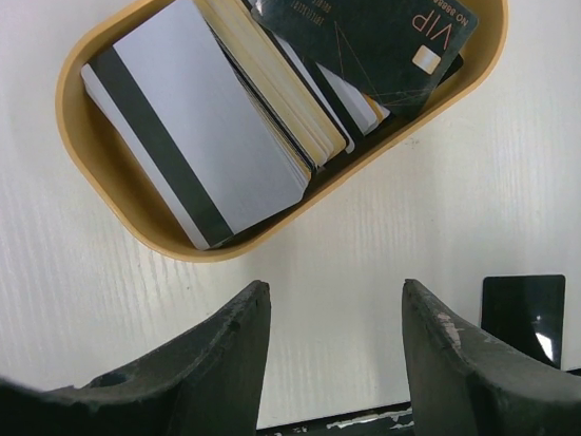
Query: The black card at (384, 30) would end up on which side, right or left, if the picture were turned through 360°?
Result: right
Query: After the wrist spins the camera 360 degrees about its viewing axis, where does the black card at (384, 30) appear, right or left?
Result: right
